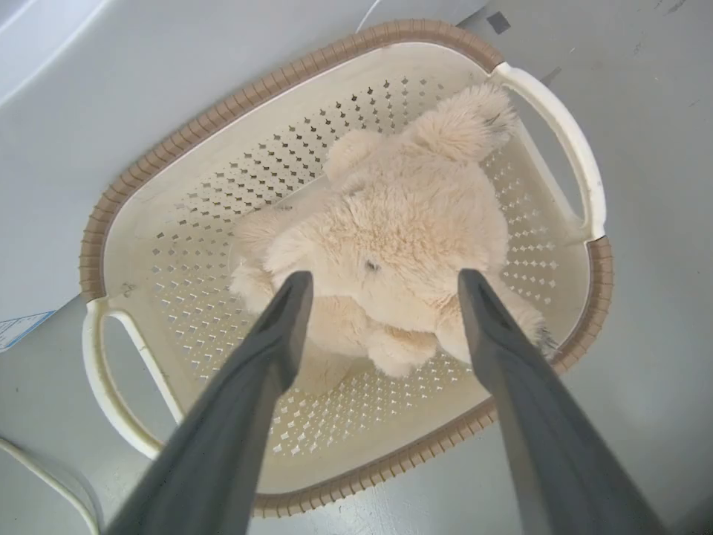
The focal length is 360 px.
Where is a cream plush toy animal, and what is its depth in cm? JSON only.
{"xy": [409, 215], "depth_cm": 18.3}
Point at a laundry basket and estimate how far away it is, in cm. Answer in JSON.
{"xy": [148, 160], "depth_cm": 21.9}
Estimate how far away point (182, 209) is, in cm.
27.0
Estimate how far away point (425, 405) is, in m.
0.252
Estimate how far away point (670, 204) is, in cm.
35.8
